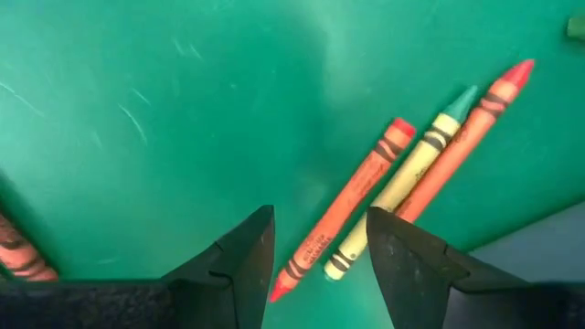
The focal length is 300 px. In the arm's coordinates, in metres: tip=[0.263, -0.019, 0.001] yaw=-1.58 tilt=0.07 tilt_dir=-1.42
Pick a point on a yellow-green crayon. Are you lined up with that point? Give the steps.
Yellow-green crayon: pixel (450, 119)
Going straight down, the gripper lands at: (318, 207)
Offset right in the picture ≈ 0.046 m
Offset up in the picture ≈ 0.036 m
Picture right, in the arm's axes = (cos(yaw), sin(yaw)) = (cos(-1.58), sin(-1.58)) = (-0.009, -1.000)
Picture up, in the arm's axes = (-sin(yaw), cos(yaw)) = (1.000, -0.009)
Move = offset right · picture right + offset up · picture up = 0.046 · (-0.009, -1.000) + 0.036 · (1.000, -0.009) = (0.036, -0.046) m
Target = tip + move = (0.263, -0.019) + (0.036, -0.046) = (0.299, -0.065) m
Length of the move = √(0.036² + (-0.046)²) = 0.058 m
Lined up (within 0.02 m)? 0.058 ≥ 0.02, so no
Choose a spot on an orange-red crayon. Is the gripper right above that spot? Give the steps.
Orange-red crayon: pixel (398, 133)
Going straight down, the gripper lands at: (318, 207)
Offset right in the picture ≈ 0.028 m
Offset up in the picture ≈ 0.031 m
Picture right, in the arm's axes = (cos(yaw), sin(yaw)) = (cos(-1.58), sin(-1.58)) = (-0.009, -1.000)
Picture up, in the arm's axes = (-sin(yaw), cos(yaw)) = (1.000, -0.009)
Move = offset right · picture right + offset up · picture up = 0.028 · (-0.009, -1.000) + 0.031 · (1.000, -0.009) = (0.031, -0.028) m
Target = tip + move = (0.263, -0.019) + (0.031, -0.028) = (0.294, -0.047) m
Length of the move = √(0.031² + (-0.028)²) = 0.042 m
Lined up (within 0.02 m)? 0.042 ≥ 0.02, so no
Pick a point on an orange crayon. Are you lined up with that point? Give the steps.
Orange crayon: pixel (21, 259)
Going straight down, the gripper lands at: (318, 207)
Offset right in the picture ≈ -0.111 m
Offset up in the picture ≈ -0.013 m
Picture right, in the arm's axes = (cos(yaw), sin(yaw)) = (cos(-1.58), sin(-1.58)) = (-0.009, -1.000)
Picture up, in the arm's axes = (-sin(yaw), cos(yaw)) = (1.000, -0.009)
Move = offset right · picture right + offset up · picture up = -0.111 · (-0.009, -1.000) + (-0.013) · (1.000, -0.009) = (-0.012, 0.111) m
Target = tip + move = (0.263, -0.019) + (-0.012, 0.111) = (0.251, 0.092) m
Length of the move = √((-0.012)² + 0.111²) = 0.112 m
Lined up (within 0.02 m)? 0.112 ≥ 0.02, so no
